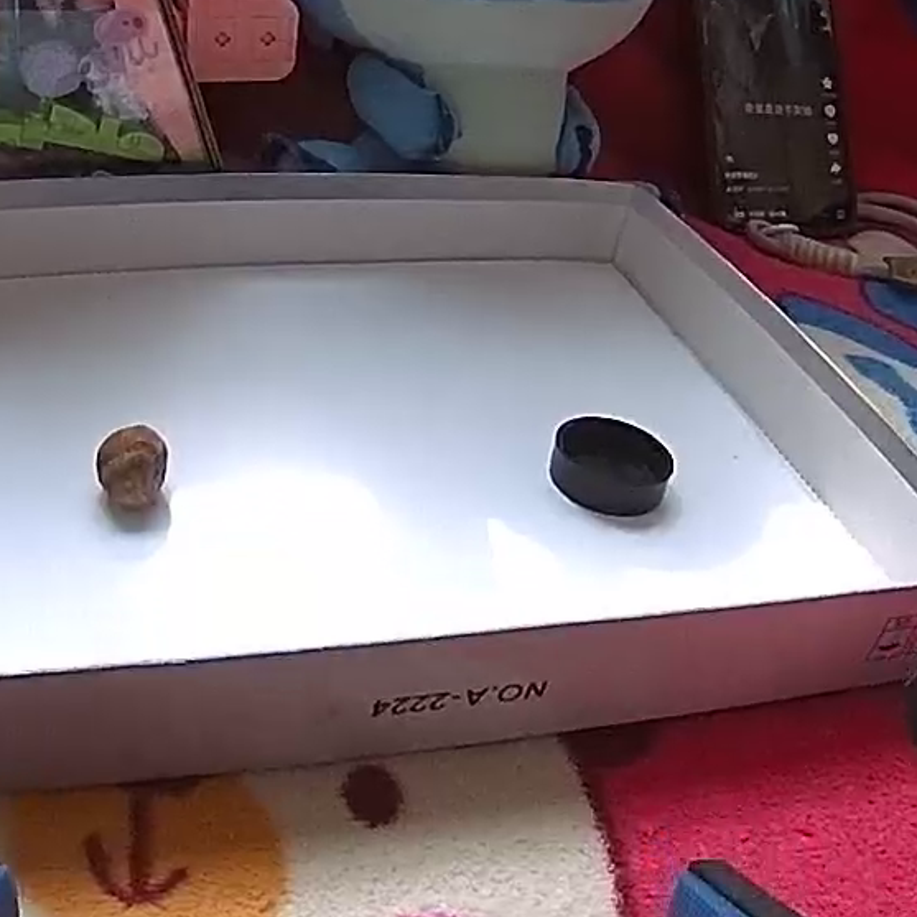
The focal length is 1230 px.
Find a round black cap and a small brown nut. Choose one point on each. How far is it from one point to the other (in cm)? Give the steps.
Round black cap: pixel (611, 465), depth ≈ 32.7 cm
Small brown nut: pixel (134, 470), depth ≈ 29.2 cm
Difference across the image ≈ 12.3 cm
Depth difference = 32.7 - 29.2 = 3.5 cm
Straight-line distance = √(difference across the image² + depth difference²) = √(12.3² + 3.5²) = 12.8 cm
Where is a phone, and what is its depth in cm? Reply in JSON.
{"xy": [771, 51], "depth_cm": 50.0}
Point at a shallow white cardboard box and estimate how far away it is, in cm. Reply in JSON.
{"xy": [771, 399], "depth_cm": 36.9}
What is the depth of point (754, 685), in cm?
27.0
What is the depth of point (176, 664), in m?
0.21
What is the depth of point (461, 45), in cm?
39.5
